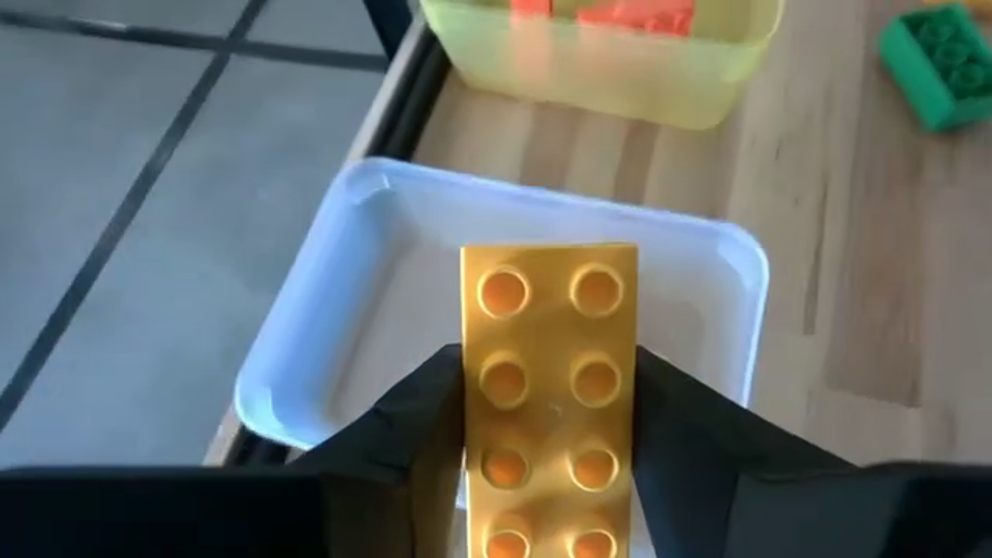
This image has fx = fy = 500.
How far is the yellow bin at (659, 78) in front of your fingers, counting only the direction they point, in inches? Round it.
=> 7
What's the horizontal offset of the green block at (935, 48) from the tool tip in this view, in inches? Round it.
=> right 9
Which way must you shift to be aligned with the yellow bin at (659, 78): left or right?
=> right
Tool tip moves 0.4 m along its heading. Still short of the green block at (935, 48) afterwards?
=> no
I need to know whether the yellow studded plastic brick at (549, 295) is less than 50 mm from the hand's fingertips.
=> yes
